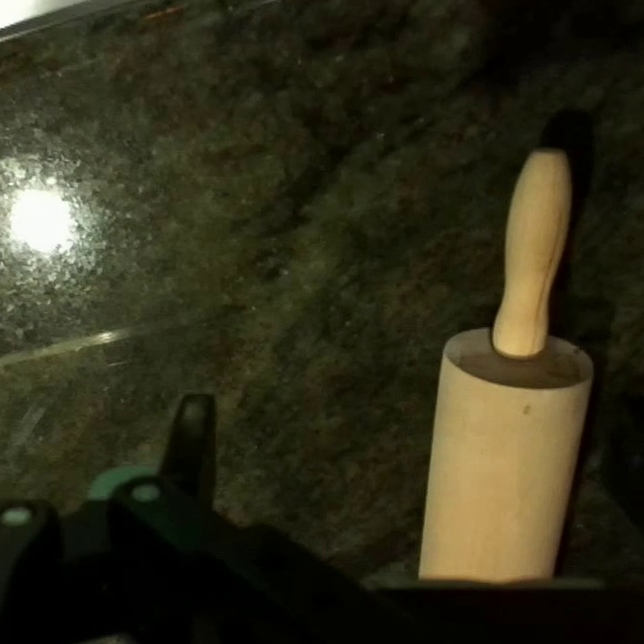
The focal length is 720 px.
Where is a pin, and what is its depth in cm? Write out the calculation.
Location: (507, 464)
Edges: (443, 358), (594, 376)
Span in the image = sqrt((594 - 443)^2 + (376 - 358)^2) = 152 px
True span ≈ 6.2 cm
Distance = focal length * true span / span in the image = 720 * 6.2 / 152 = 29.4 cm
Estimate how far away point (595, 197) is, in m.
0.318
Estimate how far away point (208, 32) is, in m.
0.296
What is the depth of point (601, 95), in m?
0.300
